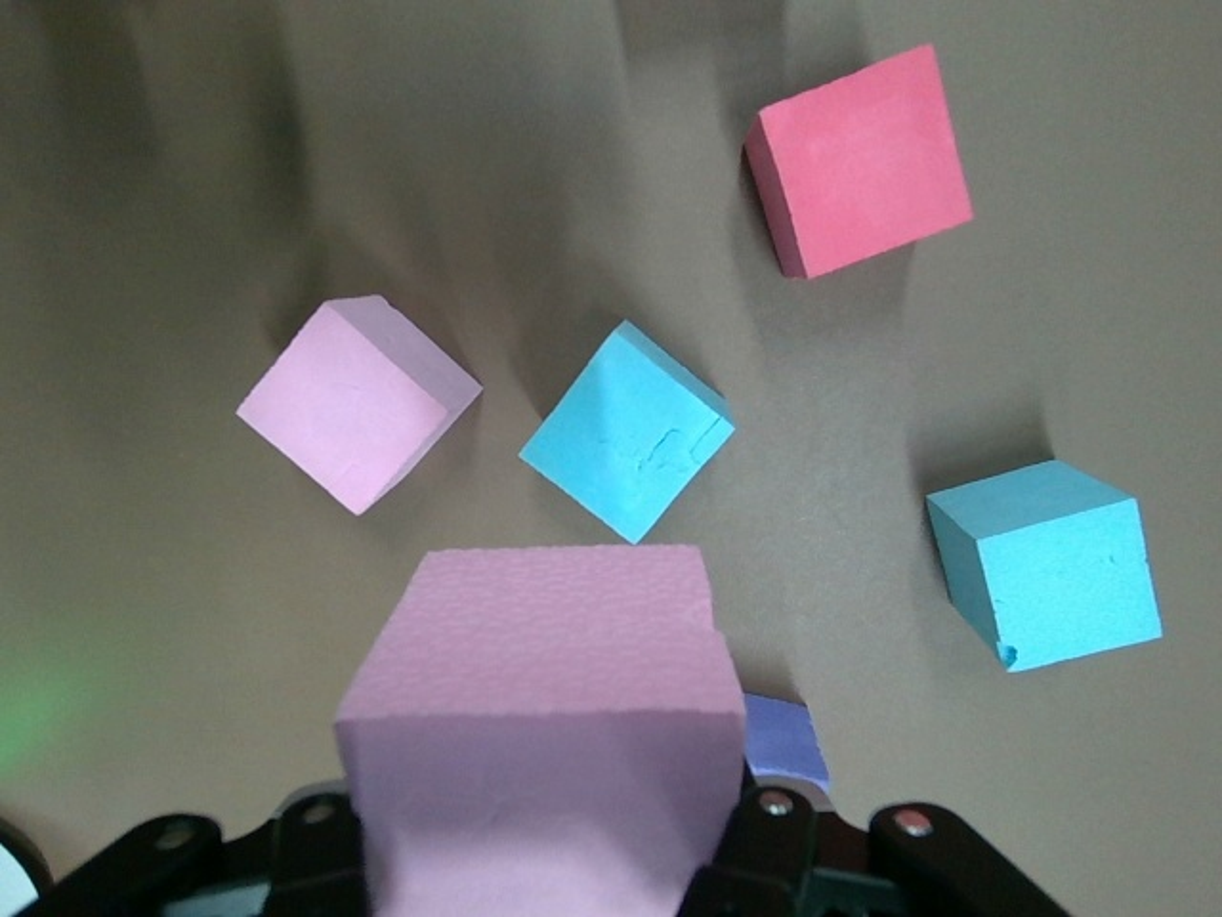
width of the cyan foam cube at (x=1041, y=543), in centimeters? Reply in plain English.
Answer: Approximately 7.6 centimeters.
